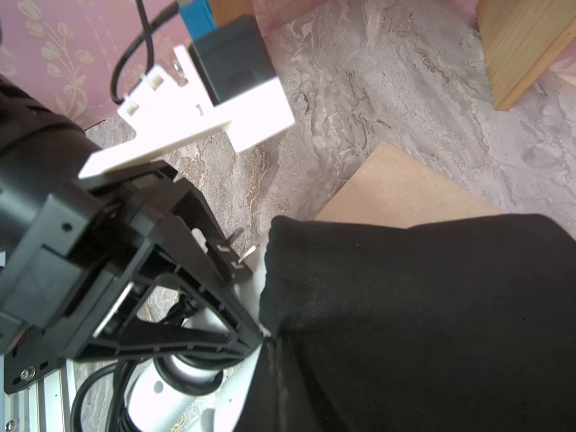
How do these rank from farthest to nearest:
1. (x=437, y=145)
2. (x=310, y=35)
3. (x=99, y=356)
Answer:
(x=310, y=35) > (x=437, y=145) > (x=99, y=356)

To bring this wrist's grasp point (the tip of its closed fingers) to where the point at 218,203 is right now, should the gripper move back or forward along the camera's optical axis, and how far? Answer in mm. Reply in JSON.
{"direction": "forward", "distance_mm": 241}

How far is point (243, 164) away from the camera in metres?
0.35

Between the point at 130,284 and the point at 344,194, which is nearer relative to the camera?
the point at 130,284

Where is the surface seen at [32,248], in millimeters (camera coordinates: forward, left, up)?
(71, 80, -10)

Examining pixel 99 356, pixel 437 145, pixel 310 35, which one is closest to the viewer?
pixel 99 356

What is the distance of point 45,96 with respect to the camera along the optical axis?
0.40 metres

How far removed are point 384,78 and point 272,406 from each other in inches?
16.90

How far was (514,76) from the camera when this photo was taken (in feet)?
1.02

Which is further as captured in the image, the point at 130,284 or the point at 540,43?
the point at 540,43

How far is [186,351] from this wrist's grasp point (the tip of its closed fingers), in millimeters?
50

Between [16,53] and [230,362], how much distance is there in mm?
539

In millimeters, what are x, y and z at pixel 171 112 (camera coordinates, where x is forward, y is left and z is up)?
(107, 54, 44)

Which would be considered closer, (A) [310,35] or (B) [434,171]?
(B) [434,171]

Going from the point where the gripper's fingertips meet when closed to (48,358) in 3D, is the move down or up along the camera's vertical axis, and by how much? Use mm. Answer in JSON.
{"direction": "down", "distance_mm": 113}

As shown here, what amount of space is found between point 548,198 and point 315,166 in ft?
0.88

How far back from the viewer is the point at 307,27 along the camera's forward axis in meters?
0.44

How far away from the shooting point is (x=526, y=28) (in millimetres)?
298

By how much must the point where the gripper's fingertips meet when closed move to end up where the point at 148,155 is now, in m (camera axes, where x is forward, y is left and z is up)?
(0.003, 0.054, 0.073)

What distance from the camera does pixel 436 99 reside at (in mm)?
359

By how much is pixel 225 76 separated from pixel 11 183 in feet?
0.30

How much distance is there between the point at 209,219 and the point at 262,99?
0.07 m

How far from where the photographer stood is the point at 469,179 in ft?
1.03

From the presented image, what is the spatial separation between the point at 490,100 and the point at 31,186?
479 millimetres

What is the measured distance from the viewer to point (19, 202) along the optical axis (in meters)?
0.09

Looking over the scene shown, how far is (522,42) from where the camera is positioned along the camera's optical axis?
11.85 inches

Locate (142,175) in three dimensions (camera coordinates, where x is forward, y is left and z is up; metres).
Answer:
(0.114, 0.072, 0.018)
